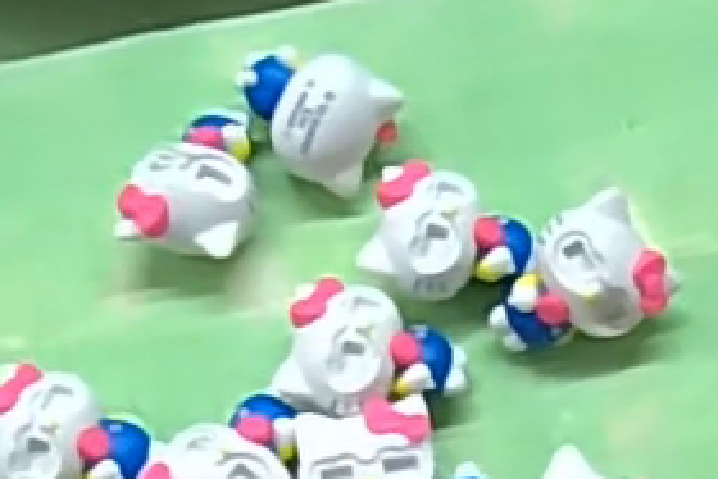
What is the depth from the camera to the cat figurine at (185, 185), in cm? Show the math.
Edges: (212, 109), (212, 261)
Physical size across the view ≈ 3.1 cm
Size in the image = 261 - 109 = 152 px
Focal length ≈ 1480 px
Depth = focal length * physical size / size in the image = 1480 * 3.1 / 152 = 30.2 cm
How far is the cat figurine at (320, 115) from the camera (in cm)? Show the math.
Edges: (243, 100), (403, 100)
Physical size across the view ≈ 3.3 cm
Size in the image = 403 - 243 = 160 px
Depth = focal length * physical size / size in the image = 1480 * 3.3 / 160 = 30.5 cm
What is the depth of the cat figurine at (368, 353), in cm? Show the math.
Edges: (270, 383), (467, 383)
Physical size across the view ≈ 3.8 cm
Size in the image = 467 - 270 = 197 px
Depth = focal length * physical size / size in the image = 1480 * 3.8 / 197 = 28.5 cm
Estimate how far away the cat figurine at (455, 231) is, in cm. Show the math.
Edges: (357, 255), (533, 255)
Physical size across the view ≈ 3.5 cm
Size in the image = 533 - 357 = 176 px
Depth = focal length * physical size / size in the image = 1480 * 3.5 / 176 = 29.4 cm
